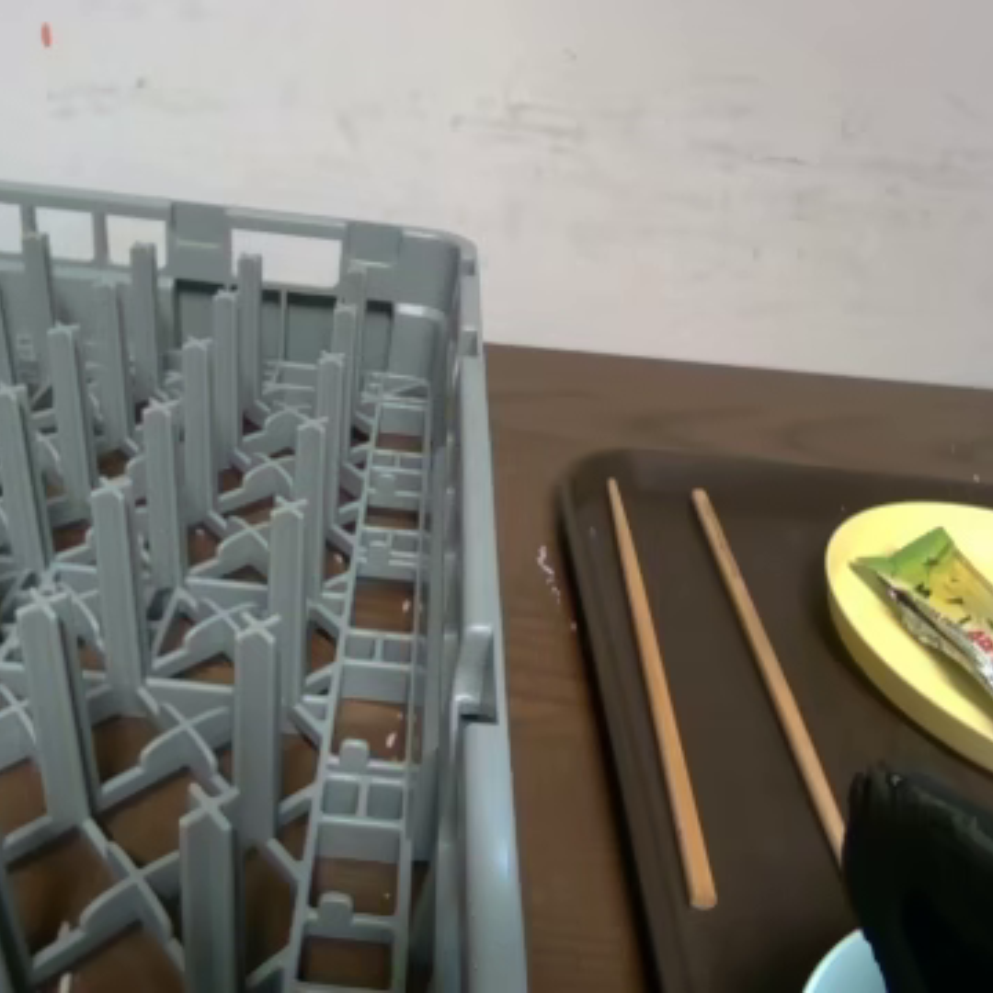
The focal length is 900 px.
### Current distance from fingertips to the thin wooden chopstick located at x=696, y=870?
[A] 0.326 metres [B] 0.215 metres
[B] 0.215 metres

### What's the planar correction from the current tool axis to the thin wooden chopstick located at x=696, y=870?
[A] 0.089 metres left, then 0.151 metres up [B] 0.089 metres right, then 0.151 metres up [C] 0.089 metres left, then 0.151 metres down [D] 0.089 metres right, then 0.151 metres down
[D] 0.089 metres right, then 0.151 metres down

